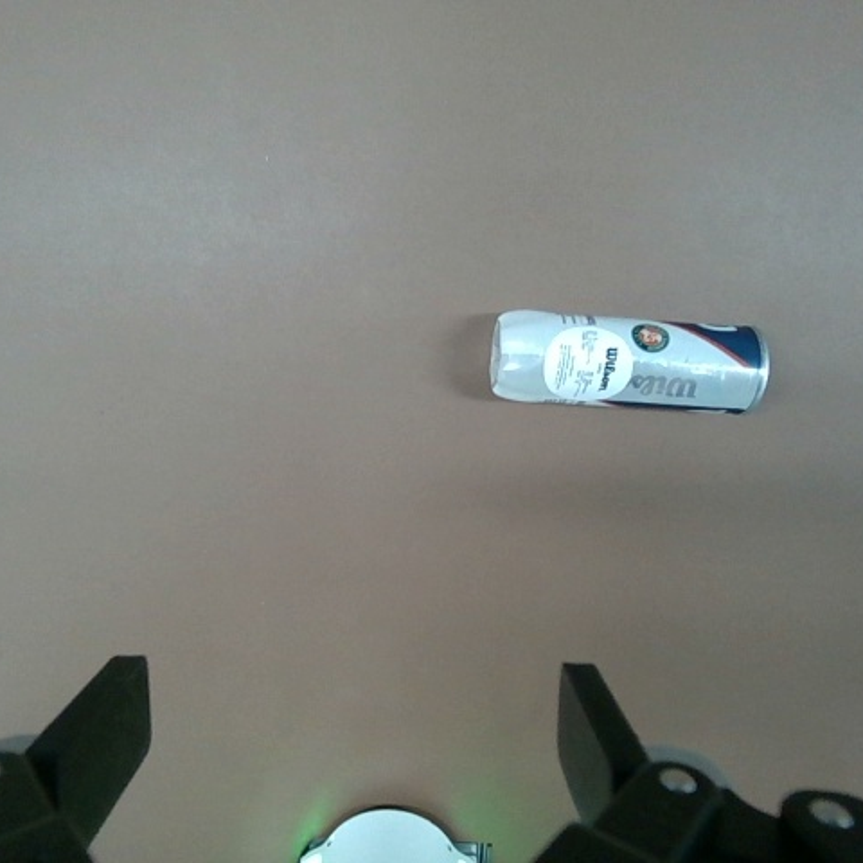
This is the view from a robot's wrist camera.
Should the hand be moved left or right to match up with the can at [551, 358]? right
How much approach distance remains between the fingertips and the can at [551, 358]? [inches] 15.5
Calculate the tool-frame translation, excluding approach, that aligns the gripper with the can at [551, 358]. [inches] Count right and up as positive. 5.1, 3.6
